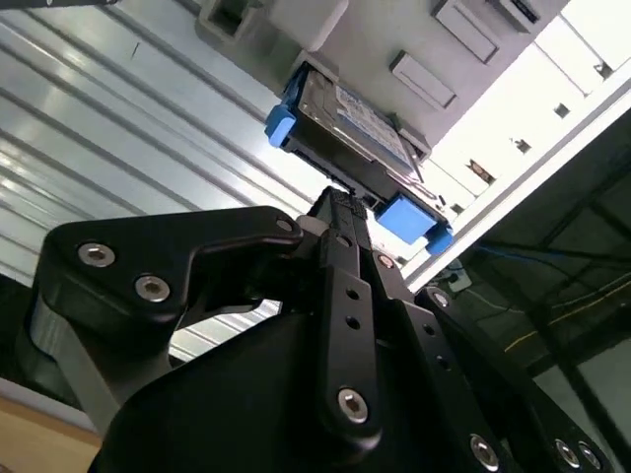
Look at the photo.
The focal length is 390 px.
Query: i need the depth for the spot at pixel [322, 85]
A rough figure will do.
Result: 0.25 meters
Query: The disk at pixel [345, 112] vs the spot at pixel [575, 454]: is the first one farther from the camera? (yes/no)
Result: yes
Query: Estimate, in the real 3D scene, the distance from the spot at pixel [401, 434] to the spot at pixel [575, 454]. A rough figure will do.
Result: 0.04 meters
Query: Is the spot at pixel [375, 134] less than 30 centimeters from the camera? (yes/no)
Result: yes
